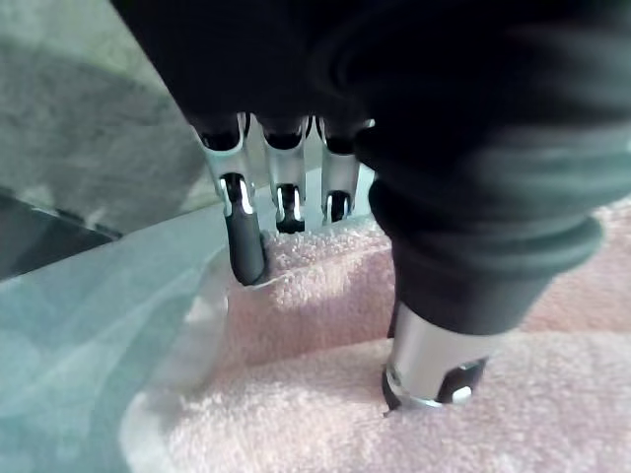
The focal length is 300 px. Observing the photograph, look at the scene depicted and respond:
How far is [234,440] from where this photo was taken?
9.6cm

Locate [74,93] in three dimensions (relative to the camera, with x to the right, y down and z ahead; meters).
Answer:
(-0.102, -0.063, 0.122)

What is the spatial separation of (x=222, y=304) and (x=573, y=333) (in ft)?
0.440

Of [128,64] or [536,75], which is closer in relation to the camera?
[536,75]

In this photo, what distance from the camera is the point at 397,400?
9.6 cm

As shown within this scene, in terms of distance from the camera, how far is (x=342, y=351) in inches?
4.37

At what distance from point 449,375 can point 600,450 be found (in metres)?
0.047

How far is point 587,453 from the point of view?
0.082 meters

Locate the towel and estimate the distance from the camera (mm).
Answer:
(325,395), 102 mm

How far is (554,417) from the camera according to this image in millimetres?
89

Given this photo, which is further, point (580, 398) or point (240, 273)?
point (240, 273)

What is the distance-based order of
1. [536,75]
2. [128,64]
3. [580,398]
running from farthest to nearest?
[128,64] > [580,398] > [536,75]

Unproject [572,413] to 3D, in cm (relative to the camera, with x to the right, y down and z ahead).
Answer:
(7.3, 4.9, 8.9)

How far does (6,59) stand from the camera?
105mm

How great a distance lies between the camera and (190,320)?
135 mm

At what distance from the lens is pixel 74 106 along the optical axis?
12.6 cm

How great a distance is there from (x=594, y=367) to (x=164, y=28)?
0.487 ft

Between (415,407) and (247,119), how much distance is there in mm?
117
